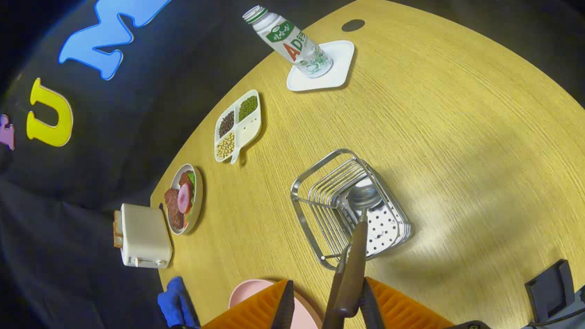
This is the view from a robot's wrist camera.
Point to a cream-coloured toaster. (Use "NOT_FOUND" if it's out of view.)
[144, 235]
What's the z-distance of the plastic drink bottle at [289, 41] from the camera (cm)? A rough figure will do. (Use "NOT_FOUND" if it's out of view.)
34 centimetres
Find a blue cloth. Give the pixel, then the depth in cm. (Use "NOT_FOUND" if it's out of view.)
[175, 302], 42 centimetres
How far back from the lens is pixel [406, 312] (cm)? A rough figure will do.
8 centimetres
